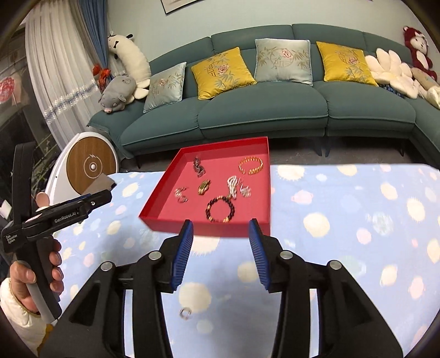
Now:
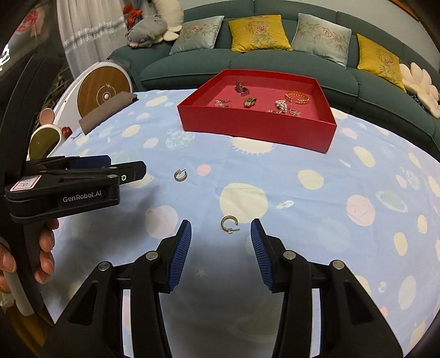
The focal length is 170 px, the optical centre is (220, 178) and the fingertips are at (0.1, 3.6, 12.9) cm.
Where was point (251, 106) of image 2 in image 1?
[204, 192]
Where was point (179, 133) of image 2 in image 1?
[148, 233]
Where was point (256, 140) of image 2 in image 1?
[206, 237]
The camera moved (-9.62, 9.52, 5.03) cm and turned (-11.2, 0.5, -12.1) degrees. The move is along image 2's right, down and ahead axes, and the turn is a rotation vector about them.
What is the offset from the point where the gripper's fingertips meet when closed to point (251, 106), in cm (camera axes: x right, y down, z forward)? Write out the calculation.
In image 1: (204, 192)
Lens distortion: too large to triangulate
Depth by eye ≈ 31.7 cm
Right of the camera ≈ 6.2 cm
Down from the camera ≈ -14.5 cm
From the fingertips = (right, down, depth) − fingertips = (6.2, -14.5, 31.7) − (0.1, 3.6, 12.9) = (6.1, -18.1, 18.8) cm
Would the fingertips close on that exact spot? no
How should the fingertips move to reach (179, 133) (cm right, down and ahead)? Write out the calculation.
In image 1: (148, 233)
Lens distortion: too large to triangulate
Depth by eye ≈ 27.9 cm
Right of the camera ≈ -7.0 cm
Down from the camera ≈ -7.8 cm
From the fingertips = (right, down, depth) − fingertips = (-7.0, -7.8, 27.9) − (0.1, 3.6, 12.9) = (-7.1, -11.4, 15.0) cm
Would the fingertips close on that exact spot? no
